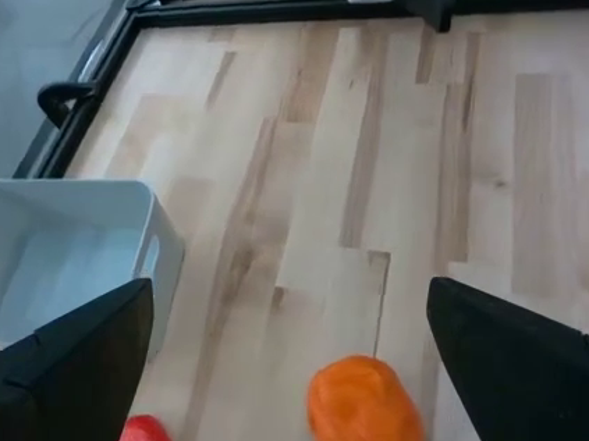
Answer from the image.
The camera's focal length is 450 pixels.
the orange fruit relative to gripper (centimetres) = right: 5.3, then down: 13.5, then forward: 10.8
